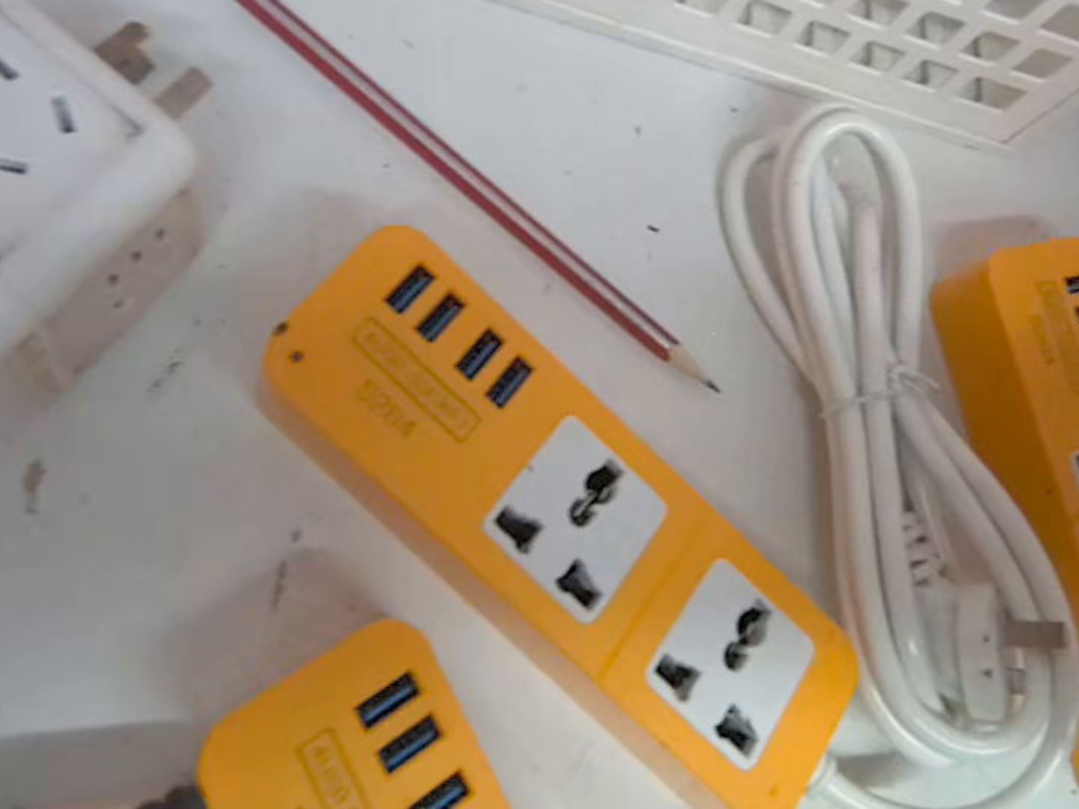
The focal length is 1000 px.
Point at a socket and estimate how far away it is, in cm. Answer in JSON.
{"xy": [416, 386], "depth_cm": 23.0}
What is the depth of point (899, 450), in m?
0.285
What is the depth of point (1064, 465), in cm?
29.7
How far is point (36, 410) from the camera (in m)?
0.224
